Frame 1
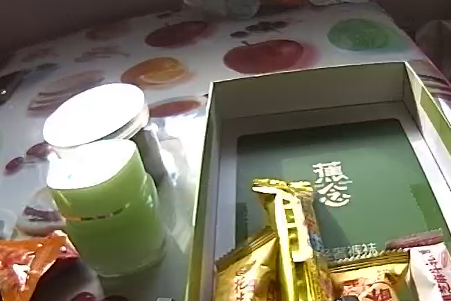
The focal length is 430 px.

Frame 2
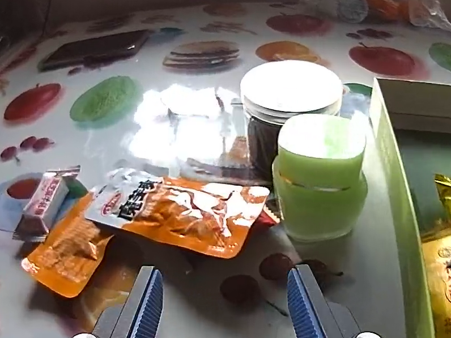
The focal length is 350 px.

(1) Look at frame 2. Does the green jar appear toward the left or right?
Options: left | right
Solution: right
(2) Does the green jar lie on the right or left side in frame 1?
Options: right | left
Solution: left
